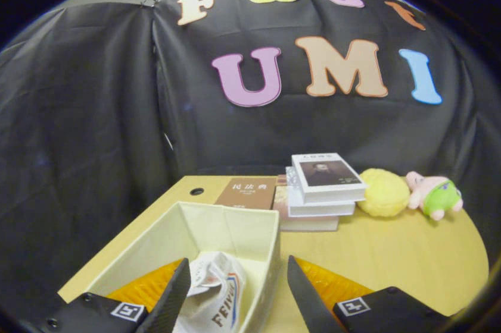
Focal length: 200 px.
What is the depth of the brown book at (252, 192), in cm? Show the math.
Real span: about 16.1 cm
Edges: (223, 191), (273, 193)
Apparent span = sqrt((273 - 223)^2 + (193 - 191)^2) = 50 px
Depth = focal length * real span / apparent span = 200 * 16.1 / 50 = 64.4 cm
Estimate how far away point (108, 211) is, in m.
0.673
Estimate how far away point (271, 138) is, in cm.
87.4
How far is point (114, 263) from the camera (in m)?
0.217
